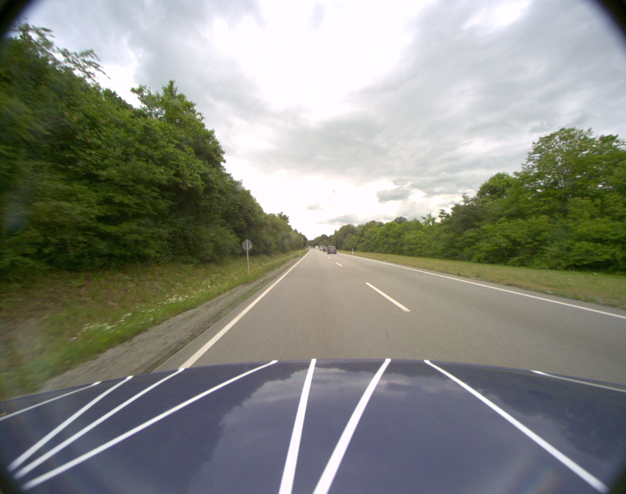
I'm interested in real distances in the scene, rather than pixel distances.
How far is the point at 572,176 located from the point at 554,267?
9.33 m

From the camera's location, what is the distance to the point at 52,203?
608cm

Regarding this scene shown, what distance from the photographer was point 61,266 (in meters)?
6.32

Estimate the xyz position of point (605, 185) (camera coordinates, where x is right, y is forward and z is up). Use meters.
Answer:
(25.21, 19.05, 5.54)

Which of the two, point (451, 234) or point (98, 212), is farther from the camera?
point (451, 234)

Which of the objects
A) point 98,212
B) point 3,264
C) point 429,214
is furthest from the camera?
point 429,214

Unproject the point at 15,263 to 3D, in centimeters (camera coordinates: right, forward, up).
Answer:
(-682, 502, -32)

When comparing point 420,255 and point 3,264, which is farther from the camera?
point 420,255

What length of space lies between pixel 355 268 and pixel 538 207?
67.0 ft

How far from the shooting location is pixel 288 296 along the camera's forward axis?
24.9 ft

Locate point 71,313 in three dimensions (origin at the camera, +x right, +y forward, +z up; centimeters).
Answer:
(-603, 547, -160)

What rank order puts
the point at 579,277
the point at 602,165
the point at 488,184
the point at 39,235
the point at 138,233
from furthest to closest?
the point at 488,184, the point at 602,165, the point at 579,277, the point at 138,233, the point at 39,235

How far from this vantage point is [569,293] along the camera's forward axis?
6.85 m

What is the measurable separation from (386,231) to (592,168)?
42426mm

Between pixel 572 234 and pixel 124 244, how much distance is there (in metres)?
28.6

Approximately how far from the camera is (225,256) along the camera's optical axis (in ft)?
53.2

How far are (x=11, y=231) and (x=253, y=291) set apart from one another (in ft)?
21.3

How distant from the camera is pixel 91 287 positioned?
22.3 feet

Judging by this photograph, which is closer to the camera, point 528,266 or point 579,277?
point 579,277

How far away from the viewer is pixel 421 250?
37.0 metres

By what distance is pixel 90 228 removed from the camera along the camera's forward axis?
6.48m

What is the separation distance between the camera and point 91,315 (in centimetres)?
568

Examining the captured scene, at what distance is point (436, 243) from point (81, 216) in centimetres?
3778
